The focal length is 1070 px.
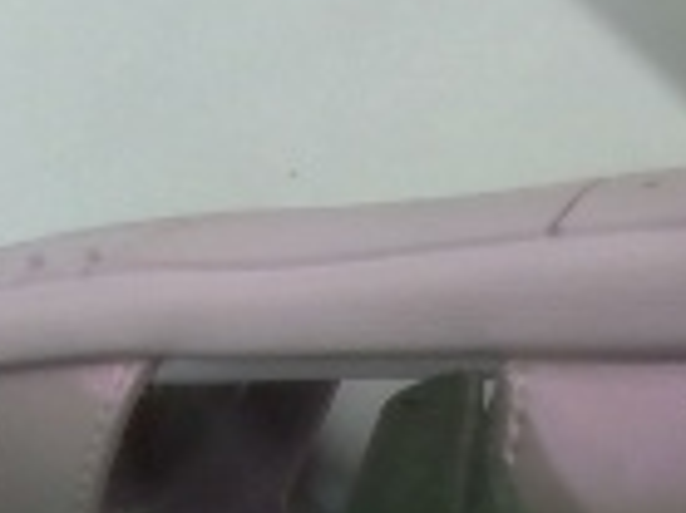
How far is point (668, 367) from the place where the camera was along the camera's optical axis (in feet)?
0.30

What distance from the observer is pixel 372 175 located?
0.746 feet

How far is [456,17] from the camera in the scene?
25.6cm

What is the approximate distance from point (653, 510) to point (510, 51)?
0.17 m

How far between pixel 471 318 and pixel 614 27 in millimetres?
171

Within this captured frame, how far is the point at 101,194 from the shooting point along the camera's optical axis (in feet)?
0.77

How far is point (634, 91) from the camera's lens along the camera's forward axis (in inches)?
9.18

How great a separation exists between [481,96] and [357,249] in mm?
145

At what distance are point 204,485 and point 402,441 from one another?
0.234ft

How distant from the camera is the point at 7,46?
0.877ft

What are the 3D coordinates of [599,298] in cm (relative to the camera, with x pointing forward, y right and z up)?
(9.2, 2.3, -0.4)

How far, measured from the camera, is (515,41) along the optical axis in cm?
24.8

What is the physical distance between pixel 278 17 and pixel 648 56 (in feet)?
0.28

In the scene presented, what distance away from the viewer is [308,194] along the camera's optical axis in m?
0.23

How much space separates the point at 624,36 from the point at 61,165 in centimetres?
12.6

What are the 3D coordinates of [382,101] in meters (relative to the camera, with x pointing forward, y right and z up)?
(0.241, 0.010, 0.033)

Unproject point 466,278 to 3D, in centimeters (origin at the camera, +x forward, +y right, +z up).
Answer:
(9.5, 1.1, -0.2)

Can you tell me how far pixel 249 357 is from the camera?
0.344ft
